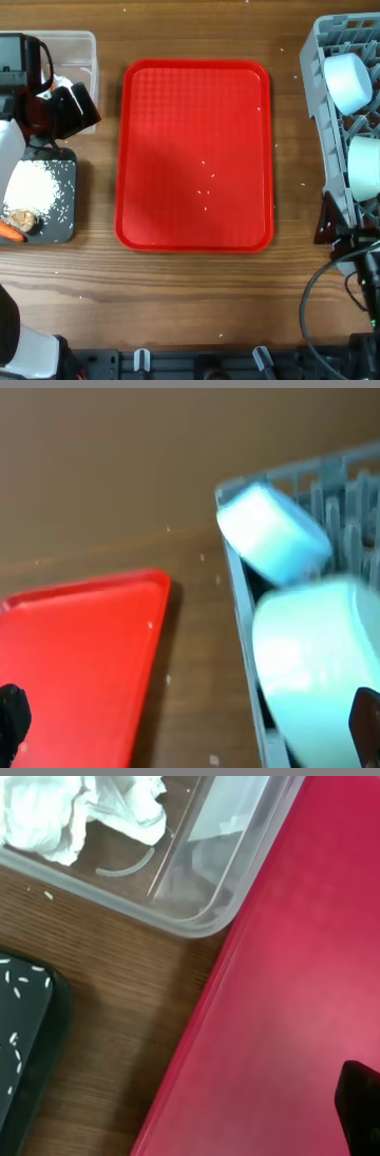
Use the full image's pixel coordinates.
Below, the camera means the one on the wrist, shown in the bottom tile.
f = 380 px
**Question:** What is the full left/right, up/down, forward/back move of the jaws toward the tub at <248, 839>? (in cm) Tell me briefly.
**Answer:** Shift 3.8 cm right, 4.4 cm up and 8.3 cm forward.

